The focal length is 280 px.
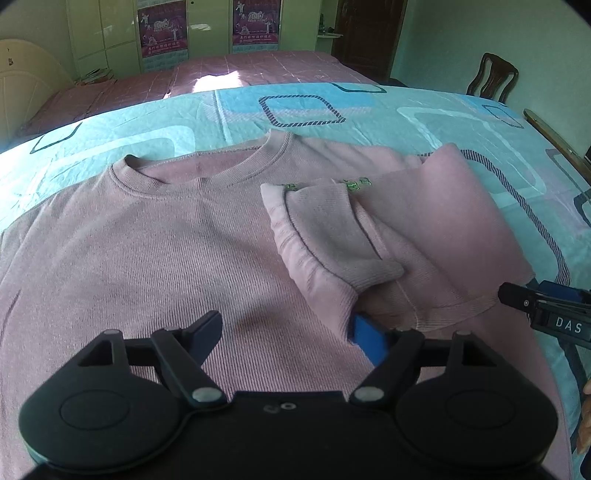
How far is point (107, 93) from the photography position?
114.5cm

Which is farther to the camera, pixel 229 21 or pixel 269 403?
pixel 229 21

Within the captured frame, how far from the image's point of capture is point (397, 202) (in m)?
0.243

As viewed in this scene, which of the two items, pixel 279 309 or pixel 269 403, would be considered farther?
pixel 279 309

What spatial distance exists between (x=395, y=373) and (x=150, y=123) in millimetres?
398

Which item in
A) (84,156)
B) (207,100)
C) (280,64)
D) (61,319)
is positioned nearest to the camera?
(61,319)

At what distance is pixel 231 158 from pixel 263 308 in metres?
0.160

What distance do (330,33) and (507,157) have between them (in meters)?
2.520

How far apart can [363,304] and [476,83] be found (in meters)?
2.627

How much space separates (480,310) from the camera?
17.8 cm

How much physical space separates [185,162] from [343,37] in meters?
3.029

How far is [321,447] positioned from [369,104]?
469 mm

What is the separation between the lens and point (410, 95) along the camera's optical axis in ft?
1.495

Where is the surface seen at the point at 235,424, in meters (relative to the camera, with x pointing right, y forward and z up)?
(-0.012, 0.050, -0.038)

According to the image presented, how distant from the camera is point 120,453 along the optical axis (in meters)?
0.035

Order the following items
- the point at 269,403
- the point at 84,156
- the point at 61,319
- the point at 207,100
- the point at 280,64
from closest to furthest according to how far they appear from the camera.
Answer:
the point at 269,403, the point at 61,319, the point at 84,156, the point at 207,100, the point at 280,64

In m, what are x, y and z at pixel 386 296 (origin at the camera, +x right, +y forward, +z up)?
(0.067, 0.179, -0.031)

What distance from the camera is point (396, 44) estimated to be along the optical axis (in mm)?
2392

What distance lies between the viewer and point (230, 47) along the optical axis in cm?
175.0

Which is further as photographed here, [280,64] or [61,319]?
[280,64]

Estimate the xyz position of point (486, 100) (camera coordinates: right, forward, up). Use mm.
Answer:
(555, 538, 423)

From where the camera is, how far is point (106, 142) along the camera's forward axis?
0.962ft

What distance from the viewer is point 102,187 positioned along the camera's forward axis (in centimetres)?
22.7
